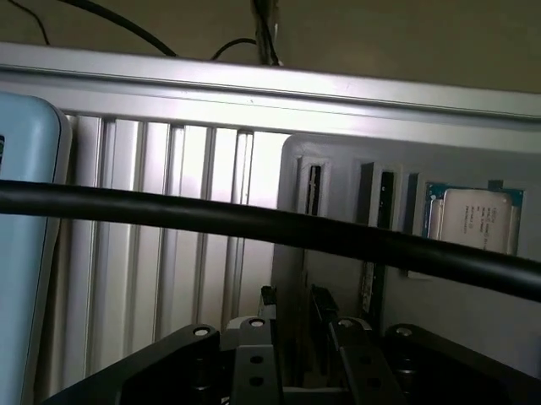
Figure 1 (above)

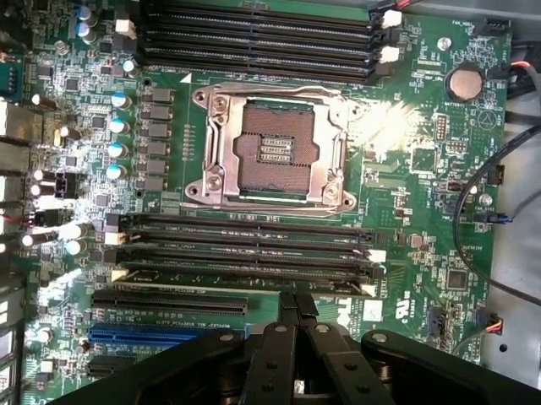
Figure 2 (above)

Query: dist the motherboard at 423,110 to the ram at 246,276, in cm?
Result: 14.9 centimetres
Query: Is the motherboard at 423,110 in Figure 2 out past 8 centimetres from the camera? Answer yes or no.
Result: yes
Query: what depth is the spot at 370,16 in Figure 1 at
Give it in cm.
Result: 102.7 centimetres
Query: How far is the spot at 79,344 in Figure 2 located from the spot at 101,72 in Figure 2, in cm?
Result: 16.4 centimetres
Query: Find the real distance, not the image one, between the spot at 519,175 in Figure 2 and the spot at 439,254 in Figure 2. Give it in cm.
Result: 7.5 centimetres
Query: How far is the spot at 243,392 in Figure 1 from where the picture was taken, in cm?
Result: 7.2 centimetres
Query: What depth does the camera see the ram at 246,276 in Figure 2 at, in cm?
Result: 20.1 centimetres
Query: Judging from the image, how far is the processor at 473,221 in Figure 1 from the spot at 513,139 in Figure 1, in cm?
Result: 6.3 centimetres
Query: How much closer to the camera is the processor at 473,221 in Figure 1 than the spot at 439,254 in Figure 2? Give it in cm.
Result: 3.1 centimetres
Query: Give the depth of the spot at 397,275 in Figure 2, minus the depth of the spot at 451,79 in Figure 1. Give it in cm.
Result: -82.2 centimetres
